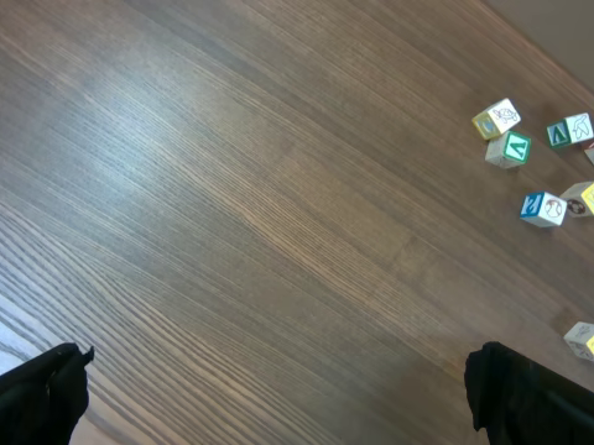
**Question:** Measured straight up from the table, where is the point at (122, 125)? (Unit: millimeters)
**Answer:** 0 millimeters

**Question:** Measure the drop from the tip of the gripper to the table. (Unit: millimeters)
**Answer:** 325 millimeters

